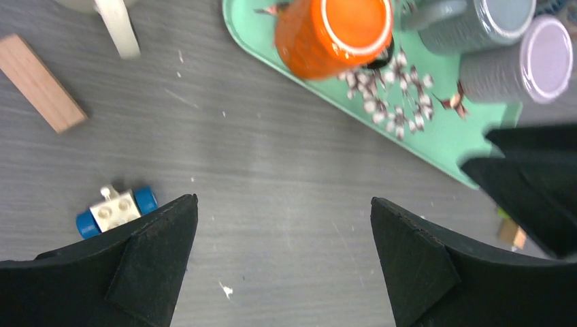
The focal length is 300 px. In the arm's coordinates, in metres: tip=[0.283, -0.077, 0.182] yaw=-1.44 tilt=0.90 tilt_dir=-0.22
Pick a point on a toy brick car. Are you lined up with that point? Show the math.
Toy brick car: pixel (125, 207)
Spot straight below the gripper: (221, 176)
Error right in the image ≈ -0.086 m
Error up in the image ≈ -0.021 m
Image right, in the arm's axes = (cos(yaw), sin(yaw)) = (cos(-1.44), sin(-1.44)) = (0.130, -0.991)
Image up, in the arm's axes = (-sin(yaw), cos(yaw)) = (0.991, 0.130)
Move = error right × image right + error up × image up = -0.086 × (0.130, -0.991) + (-0.021) × (0.991, 0.130) = (-0.032, 0.082) m
Goal = tip + move = (0.283, -0.077) + (-0.032, 0.082) = (0.251, 0.005) m
Distance to move = √((-0.032)² + 0.082²) = 0.088 m
Lined up (within 0.02 m)? 0.088 ≥ 0.02, so no
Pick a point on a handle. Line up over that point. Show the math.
Handle: pixel (126, 37)
Spot straight below the gripper: (221, 176)
Error right in the image ≈ -0.077 m
Error up in the image ≈ 0.102 m
Image right, in the arm's axes = (cos(yaw), sin(yaw)) = (cos(-1.44), sin(-1.44)) = (0.130, -0.991)
Image up, in the arm's axes = (-sin(yaw), cos(yaw)) = (0.991, 0.130)
Move = error right × image right + error up × image up = -0.077 × (0.130, -0.991) + 0.102 × (0.991, 0.130) = (0.091, 0.090) m
Goal = tip + move = (0.283, -0.077) + (0.091, 0.090) = (0.374, 0.013) m
Distance to move = √(0.091² + 0.090²) = 0.128 m
Lined up already (within 0.02 m)? 0.128 ≥ 0.02, so no
